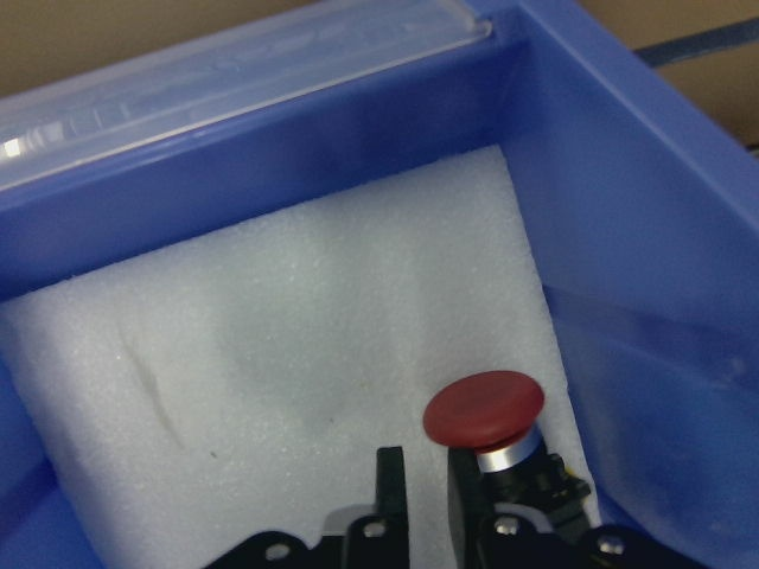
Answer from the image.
Locate the foam relative to the gripper fingertips. Express the answer as x, y, z in millimetres on the camera axes x forward, y left, z up.
(22, 68, 26)
